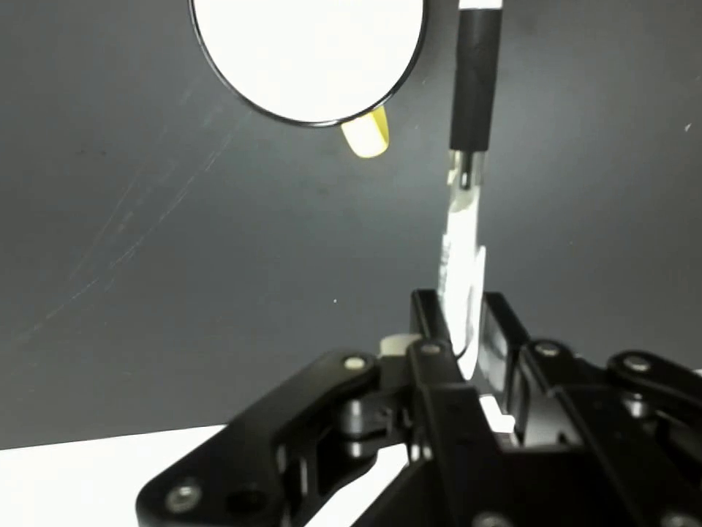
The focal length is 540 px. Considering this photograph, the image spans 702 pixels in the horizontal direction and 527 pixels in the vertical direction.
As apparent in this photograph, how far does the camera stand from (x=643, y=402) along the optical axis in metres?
0.112

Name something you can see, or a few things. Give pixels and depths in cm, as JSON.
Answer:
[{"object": "slim black-and-white pen", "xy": [464, 208], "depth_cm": 15.3}]

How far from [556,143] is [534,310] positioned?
0.451ft

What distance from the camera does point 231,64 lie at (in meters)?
0.229

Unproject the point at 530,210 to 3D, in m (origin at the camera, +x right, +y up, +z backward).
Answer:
(0.121, 0.036, -0.359)

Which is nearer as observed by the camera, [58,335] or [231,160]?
[231,160]

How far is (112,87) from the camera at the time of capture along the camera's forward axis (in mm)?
324

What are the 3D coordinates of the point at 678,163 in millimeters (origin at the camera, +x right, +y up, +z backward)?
(207, 63, -334)

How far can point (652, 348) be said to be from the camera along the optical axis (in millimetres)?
428

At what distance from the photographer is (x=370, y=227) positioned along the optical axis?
372 millimetres

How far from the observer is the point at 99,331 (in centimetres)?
44.1

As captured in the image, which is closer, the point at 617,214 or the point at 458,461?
the point at 458,461

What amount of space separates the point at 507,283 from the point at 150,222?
0.260 m

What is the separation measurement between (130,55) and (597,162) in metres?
0.289

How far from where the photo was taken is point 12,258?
0.402 metres

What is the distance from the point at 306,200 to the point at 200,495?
11.40 inches

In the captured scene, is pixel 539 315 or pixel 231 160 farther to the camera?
pixel 539 315

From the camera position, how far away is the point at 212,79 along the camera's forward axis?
12.53 inches
